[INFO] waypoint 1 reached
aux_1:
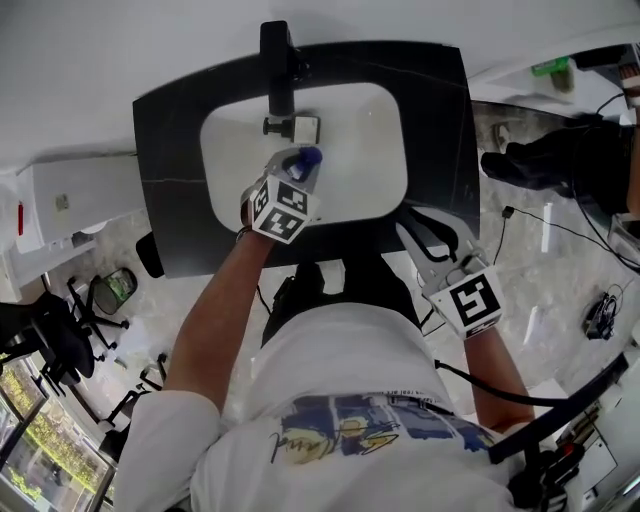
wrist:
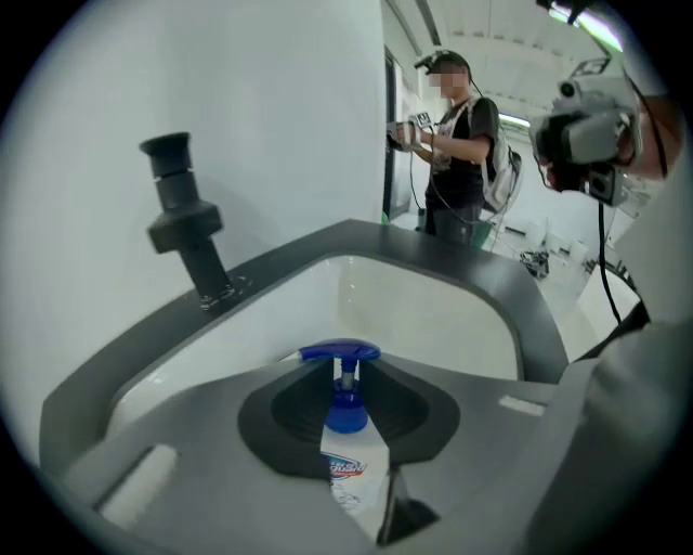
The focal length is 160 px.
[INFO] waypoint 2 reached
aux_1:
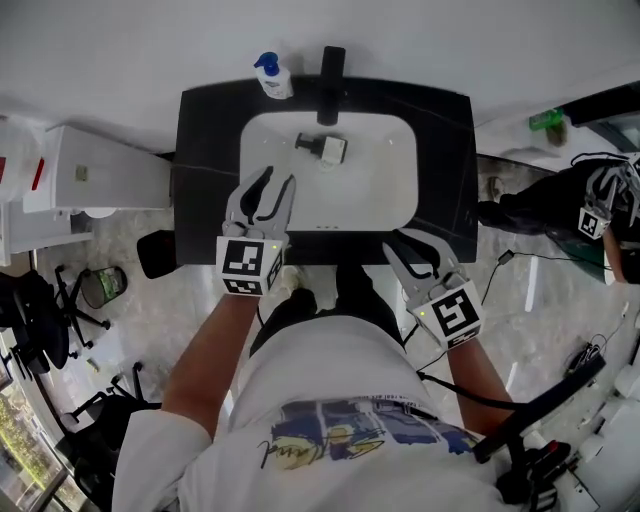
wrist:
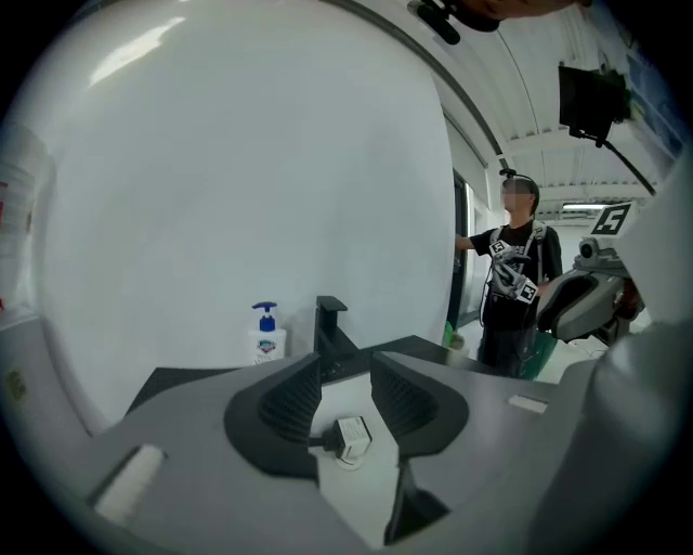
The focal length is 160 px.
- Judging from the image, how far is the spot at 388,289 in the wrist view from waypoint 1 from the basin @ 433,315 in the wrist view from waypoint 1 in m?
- 0.081 metres
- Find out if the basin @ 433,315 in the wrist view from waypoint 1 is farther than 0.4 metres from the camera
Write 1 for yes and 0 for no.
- 0
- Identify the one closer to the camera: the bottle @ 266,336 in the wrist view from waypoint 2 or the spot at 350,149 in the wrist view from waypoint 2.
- the bottle @ 266,336 in the wrist view from waypoint 2
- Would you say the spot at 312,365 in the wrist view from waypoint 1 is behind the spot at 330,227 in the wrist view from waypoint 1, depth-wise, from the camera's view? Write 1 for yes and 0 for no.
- 0
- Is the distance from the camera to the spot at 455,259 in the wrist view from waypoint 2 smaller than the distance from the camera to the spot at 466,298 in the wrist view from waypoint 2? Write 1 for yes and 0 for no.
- 1
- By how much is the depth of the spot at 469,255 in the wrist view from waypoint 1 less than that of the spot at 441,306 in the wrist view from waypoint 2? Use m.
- 0.400 metres
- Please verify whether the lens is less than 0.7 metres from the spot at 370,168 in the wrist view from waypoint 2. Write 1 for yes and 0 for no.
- 1
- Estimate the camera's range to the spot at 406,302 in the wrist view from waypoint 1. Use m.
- 0.246 metres
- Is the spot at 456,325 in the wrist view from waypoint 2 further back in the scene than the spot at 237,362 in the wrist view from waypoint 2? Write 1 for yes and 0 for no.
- 1
